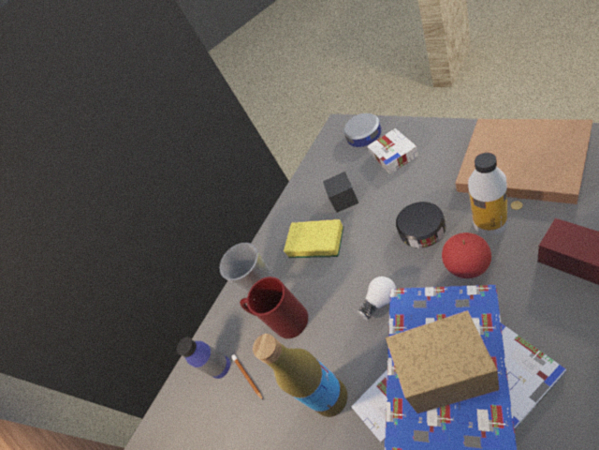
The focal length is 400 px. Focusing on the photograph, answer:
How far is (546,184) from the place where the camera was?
676 millimetres

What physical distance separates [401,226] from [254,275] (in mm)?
282

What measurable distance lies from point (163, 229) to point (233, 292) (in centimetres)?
37.5

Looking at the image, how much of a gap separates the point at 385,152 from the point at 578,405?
21.59 inches

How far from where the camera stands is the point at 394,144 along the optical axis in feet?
2.84

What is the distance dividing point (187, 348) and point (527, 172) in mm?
653

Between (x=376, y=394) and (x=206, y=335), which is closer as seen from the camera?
(x=376, y=394)

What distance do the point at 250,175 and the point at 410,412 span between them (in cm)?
97.4

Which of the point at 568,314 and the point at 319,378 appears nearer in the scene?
the point at 319,378

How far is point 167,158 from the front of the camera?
1.07m

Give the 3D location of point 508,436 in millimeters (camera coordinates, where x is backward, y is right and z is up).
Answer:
(-454, 236, -238)

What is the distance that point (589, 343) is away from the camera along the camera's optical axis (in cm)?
54.6

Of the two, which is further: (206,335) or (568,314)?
(206,335)

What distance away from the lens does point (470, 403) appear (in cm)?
48.7

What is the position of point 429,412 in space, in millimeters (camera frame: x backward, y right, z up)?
(-499, 161, -232)

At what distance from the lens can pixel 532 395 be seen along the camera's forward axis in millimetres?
525

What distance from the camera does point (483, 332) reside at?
52.7 cm

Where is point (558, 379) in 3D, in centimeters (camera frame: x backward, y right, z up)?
(-52.6, 33.8, -20.1)

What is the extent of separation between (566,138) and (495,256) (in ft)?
0.84

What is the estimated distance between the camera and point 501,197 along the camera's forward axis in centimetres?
61.9

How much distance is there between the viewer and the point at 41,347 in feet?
2.97

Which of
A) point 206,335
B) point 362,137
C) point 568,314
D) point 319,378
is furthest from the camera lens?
point 362,137

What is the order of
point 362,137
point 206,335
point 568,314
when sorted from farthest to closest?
point 362,137 > point 206,335 > point 568,314
